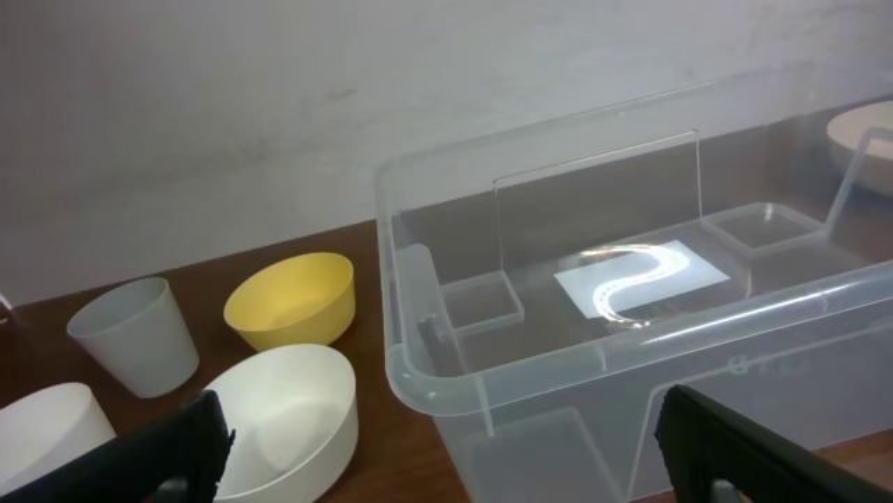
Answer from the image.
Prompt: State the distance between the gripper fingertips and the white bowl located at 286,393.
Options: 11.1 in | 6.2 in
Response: 11.1 in

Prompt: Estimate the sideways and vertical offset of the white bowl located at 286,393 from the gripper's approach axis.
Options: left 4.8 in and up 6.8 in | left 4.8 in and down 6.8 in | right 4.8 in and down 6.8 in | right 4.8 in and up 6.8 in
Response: left 4.8 in and down 6.8 in

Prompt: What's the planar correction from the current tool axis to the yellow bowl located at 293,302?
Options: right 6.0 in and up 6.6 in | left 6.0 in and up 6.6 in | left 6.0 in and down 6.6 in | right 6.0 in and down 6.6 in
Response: left 6.0 in and down 6.6 in

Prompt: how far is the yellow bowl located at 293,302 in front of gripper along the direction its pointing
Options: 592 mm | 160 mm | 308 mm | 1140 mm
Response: 308 mm

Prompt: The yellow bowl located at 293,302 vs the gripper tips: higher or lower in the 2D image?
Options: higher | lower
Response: higher

